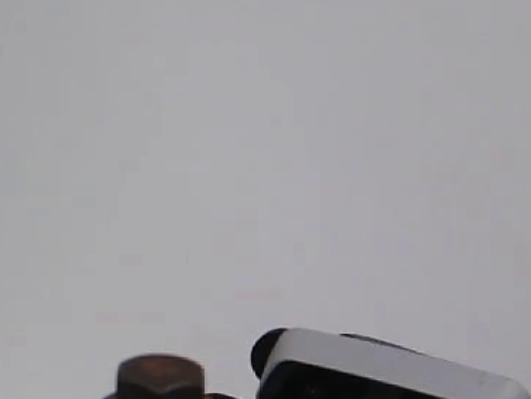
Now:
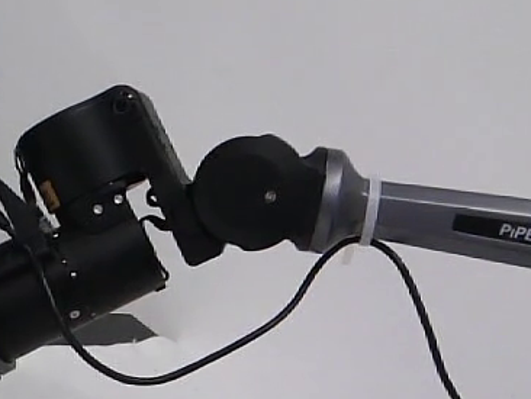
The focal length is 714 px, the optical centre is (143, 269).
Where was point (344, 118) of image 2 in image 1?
[60, 171]
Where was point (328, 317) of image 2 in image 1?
[77, 385]
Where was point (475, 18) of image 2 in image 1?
[172, 61]
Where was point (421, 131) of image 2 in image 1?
[139, 181]
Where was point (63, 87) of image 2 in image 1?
out of view
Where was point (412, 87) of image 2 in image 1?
[123, 135]
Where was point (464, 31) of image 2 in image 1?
[165, 74]
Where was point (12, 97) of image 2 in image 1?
out of view
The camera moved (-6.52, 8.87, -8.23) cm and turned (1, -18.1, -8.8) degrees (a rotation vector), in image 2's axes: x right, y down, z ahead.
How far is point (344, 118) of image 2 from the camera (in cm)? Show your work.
In image 1: (60, 171)
Lens distortion: small
Corrected for the turn = (60, 171) rotated by (-1, 18.1, 8.8) degrees = (302, 188)
Shift in y = 188 - 118 = 70 px
Pixels from centre = 188 - 269 = -81 px
Depth = (focal length * move down - pixels from centre * move ahead) / shift = (714 * 8.87 - (-81) * (-8.23)) / 70 = (6333.18 - 666.63) / 70 = 5666.55 / 70 = 81.0 cm
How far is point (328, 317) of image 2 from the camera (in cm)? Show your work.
In image 1: (77, 385)
Lens distortion: small
Corrected for the turn = (77, 385) rotated by (-1, 18.1, 8.8) degrees = (286, 406)
Shift in y = 406 - 317 = 89 px
Pixels from centre = 406 - 269 = 137 px
Depth = (focal length * move down - pixels from centre * move ahead) / shift = (714 * 8.87 - 137 * (-8.23)) / 89 = (6333.18 - (-1127.51)) / 89 = 7460.69 / 89 = 83.8 cm
